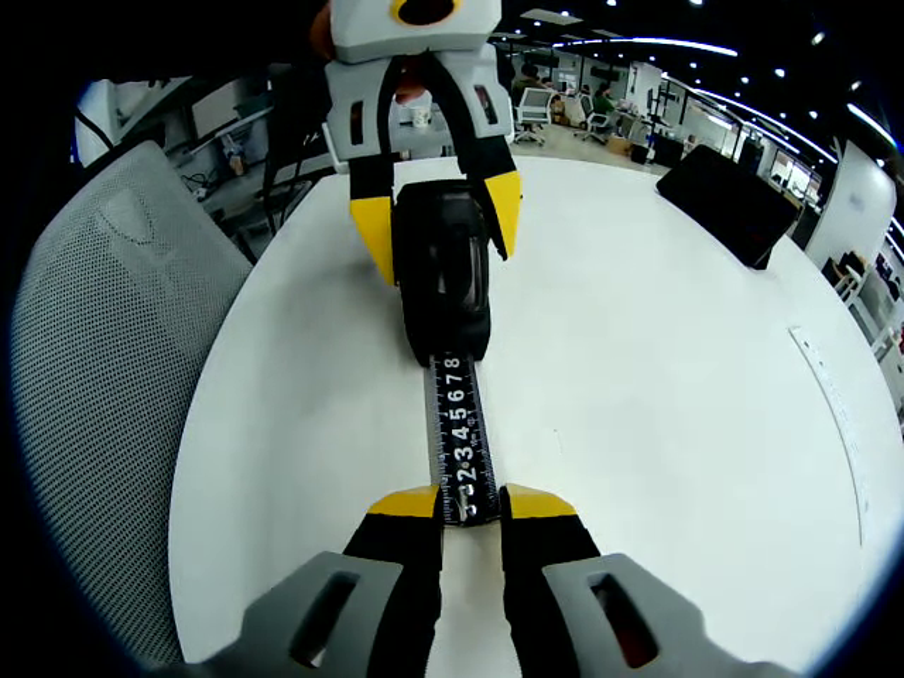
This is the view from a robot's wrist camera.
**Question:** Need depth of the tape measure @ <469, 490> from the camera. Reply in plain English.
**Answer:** The distance from the camera to the tape measure @ <469, 490> is 4.5in.

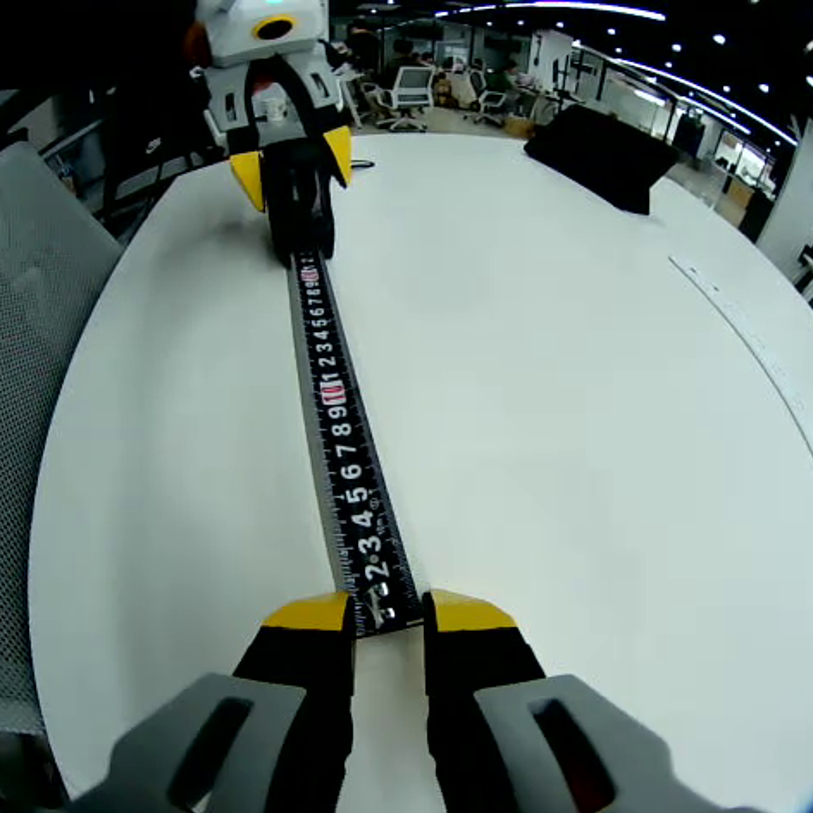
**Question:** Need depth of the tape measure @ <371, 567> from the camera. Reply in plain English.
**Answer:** The distance from the camera to the tape measure @ <371, 567> is 4.7in.

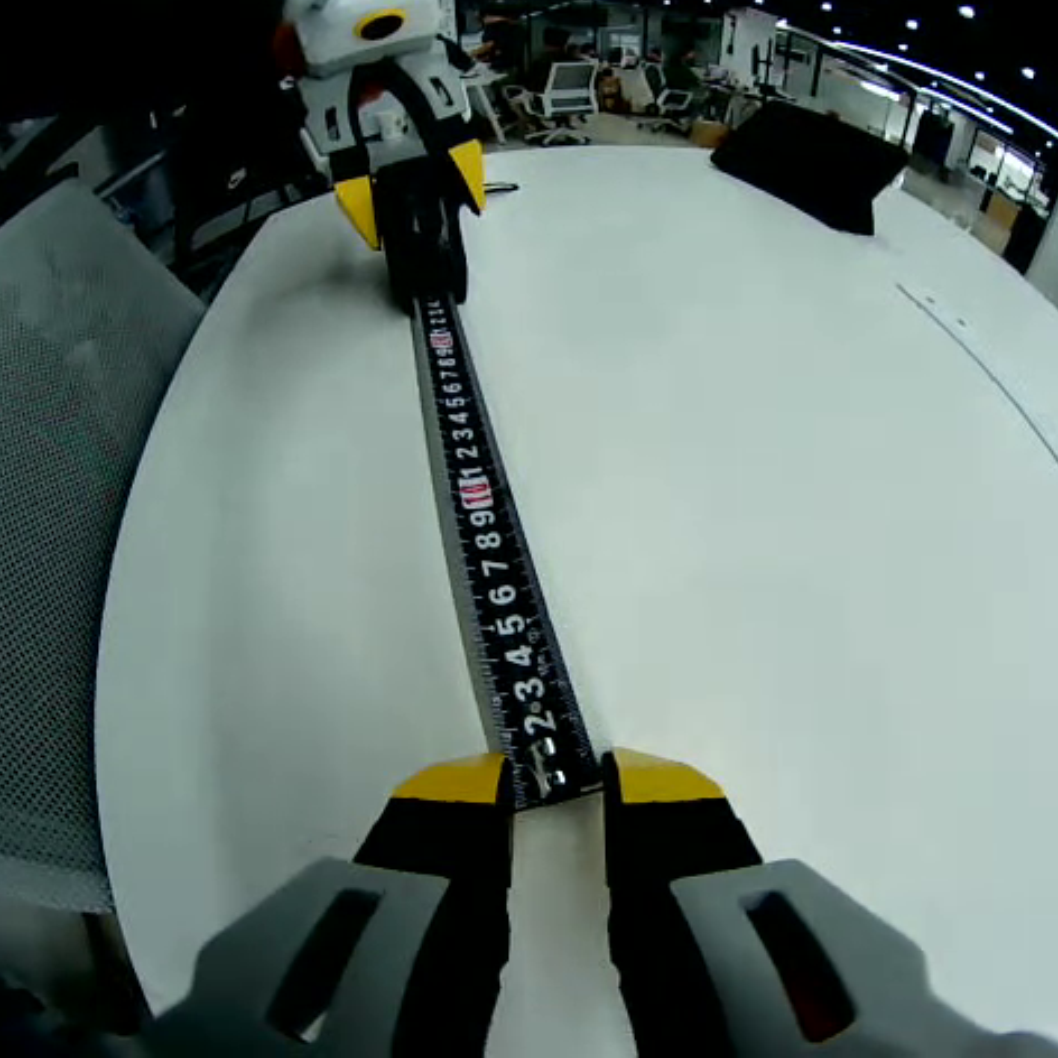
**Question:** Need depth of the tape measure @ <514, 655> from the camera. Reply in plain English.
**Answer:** The distance from the camera to the tape measure @ <514, 655> is 5.1in.

